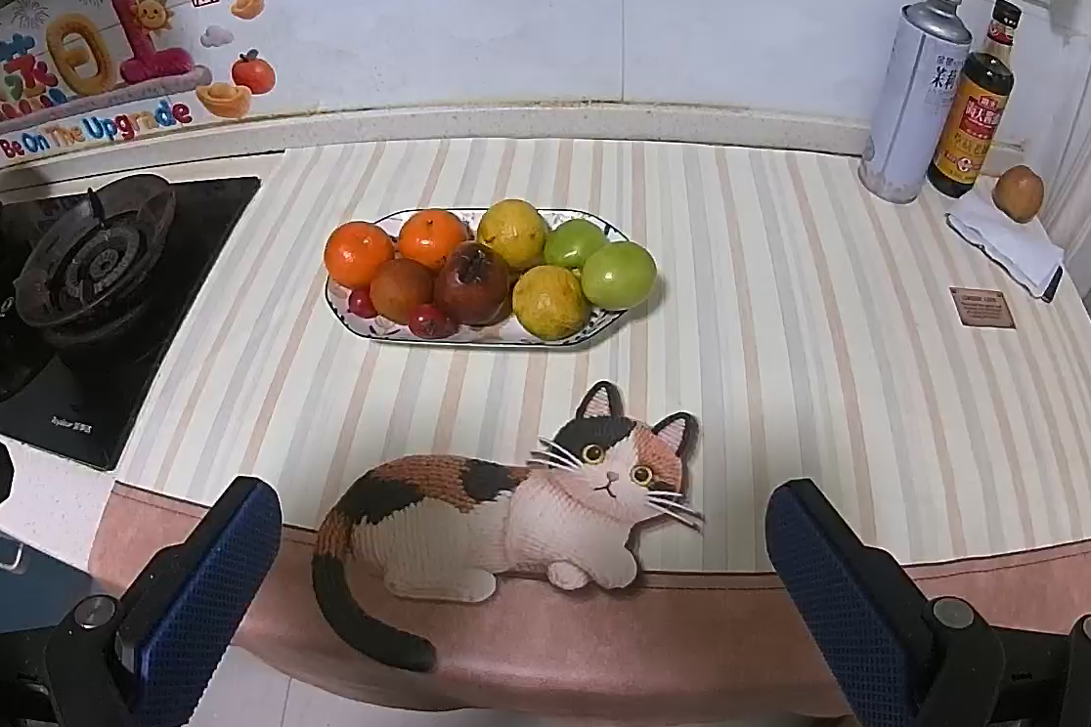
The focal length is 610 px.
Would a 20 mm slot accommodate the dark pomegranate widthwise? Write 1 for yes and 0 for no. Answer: 0
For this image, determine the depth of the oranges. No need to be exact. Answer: It's about 509 mm away.
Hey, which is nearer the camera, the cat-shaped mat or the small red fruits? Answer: The cat-shaped mat is nearer.
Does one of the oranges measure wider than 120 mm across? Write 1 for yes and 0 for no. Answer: 0
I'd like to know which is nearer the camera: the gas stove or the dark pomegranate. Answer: The dark pomegranate is nearer.
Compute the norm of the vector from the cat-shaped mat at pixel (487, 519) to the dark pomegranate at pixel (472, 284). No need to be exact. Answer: It comes to 177 mm.
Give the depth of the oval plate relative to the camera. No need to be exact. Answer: It's roughly 505 mm from the lens.
